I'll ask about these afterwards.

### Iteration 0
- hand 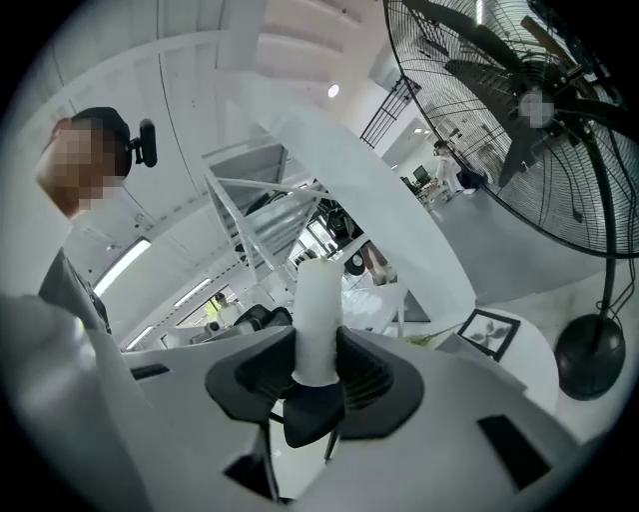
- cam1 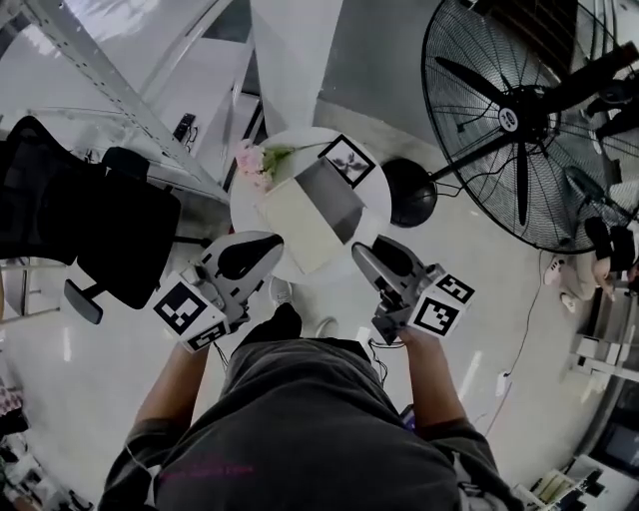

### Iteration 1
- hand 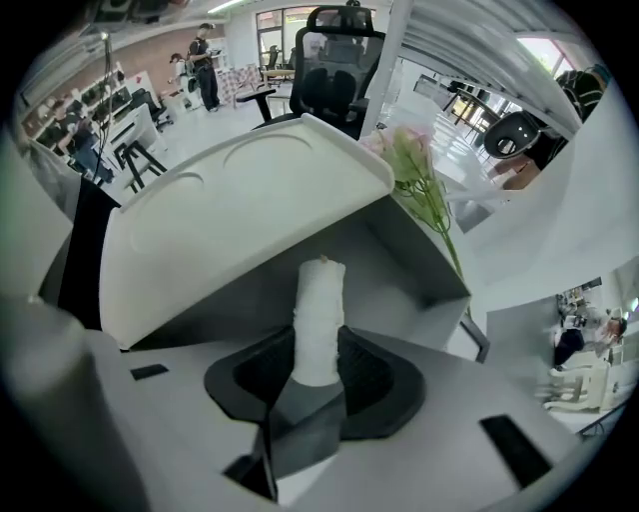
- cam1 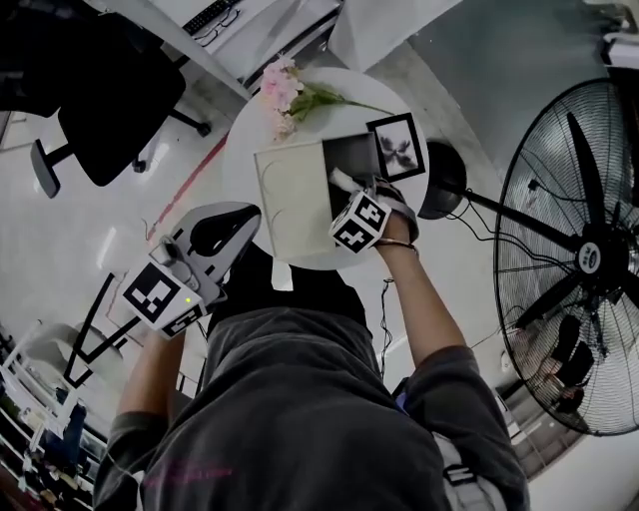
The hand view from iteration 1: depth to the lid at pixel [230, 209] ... 9.4 cm
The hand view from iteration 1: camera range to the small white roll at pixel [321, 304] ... 10.1 cm
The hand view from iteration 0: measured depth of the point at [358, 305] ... 109.9 cm
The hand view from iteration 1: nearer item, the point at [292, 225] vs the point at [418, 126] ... the point at [292, 225]
